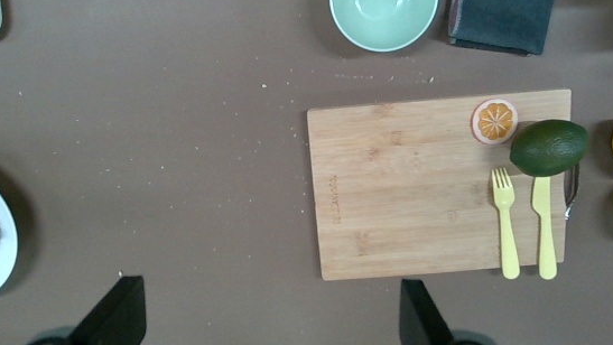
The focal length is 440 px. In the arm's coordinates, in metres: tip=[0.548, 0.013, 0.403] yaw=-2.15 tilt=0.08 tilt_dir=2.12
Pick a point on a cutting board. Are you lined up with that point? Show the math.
Cutting board: pixel (403, 185)
Going straight down, the gripper lands at: (304, 119)
Offset right in the picture ≈ 0.128 m
Offset up in the picture ≈ -0.085 m
Picture right, in the arm's axes = (cos(yaw), sin(yaw)) = (cos(-2.15), sin(-2.15)) = (-0.547, -0.837)
Picture up, in the arm's axes = (-sin(yaw), cos(yaw)) = (0.837, -0.547)
Move = offset right * picture right + offset up * picture up = 0.128 * (-0.547, -0.837) + (-0.085) * (0.837, -0.547) = (-0.141, -0.061) m
Target = tip + move = (0.548, 0.013) + (-0.141, -0.061) = (0.407, -0.048) m
Length of the move = sqrt((-0.141)^2 + (-0.061)^2) = 0.154 m
Lined up (within 0.02 m)? 0.154 >= 0.02, so no
